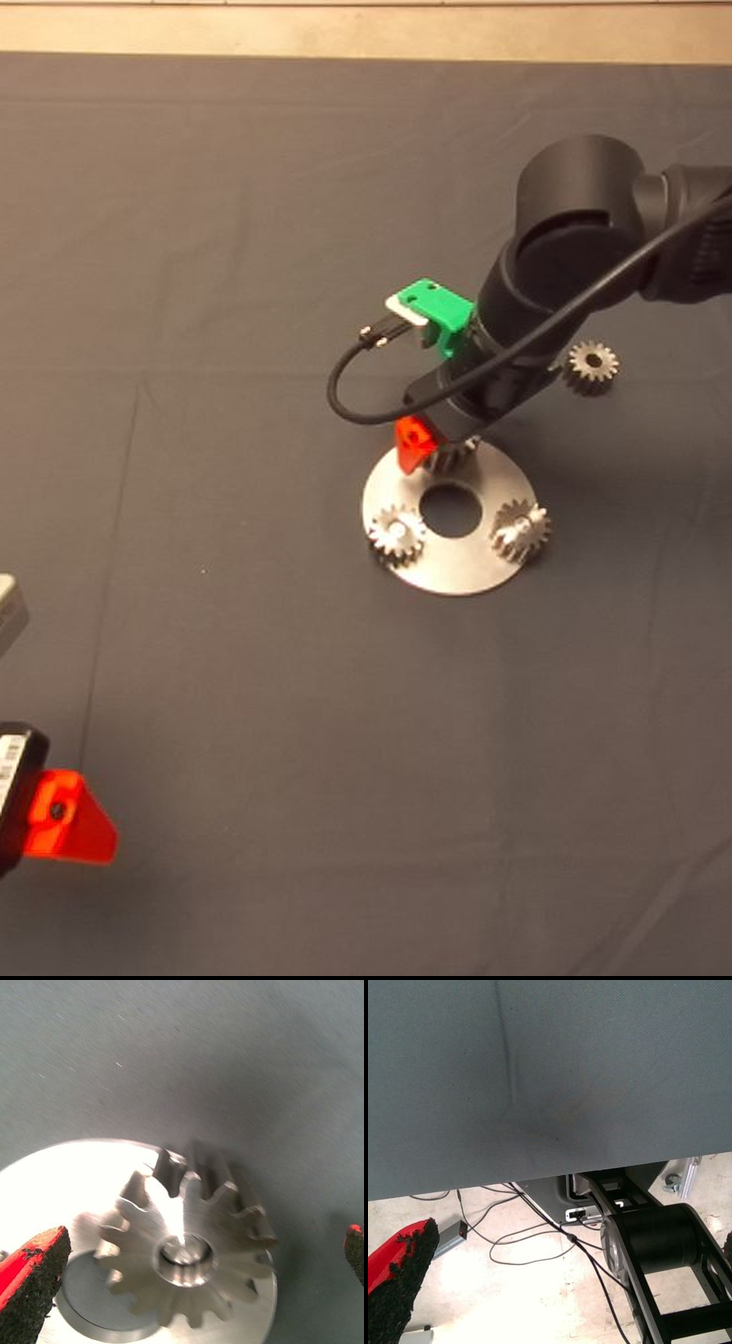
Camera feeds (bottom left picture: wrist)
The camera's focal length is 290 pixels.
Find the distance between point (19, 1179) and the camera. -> about 11.3 centimeters
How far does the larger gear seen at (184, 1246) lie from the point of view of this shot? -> about 8.5 centimeters
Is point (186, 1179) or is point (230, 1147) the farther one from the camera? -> point (230, 1147)
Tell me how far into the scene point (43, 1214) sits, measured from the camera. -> about 11.7 centimeters
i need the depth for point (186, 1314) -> about 8.9 centimeters
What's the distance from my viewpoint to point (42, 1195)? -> about 11.4 centimeters
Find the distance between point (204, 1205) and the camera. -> about 7.8 centimeters
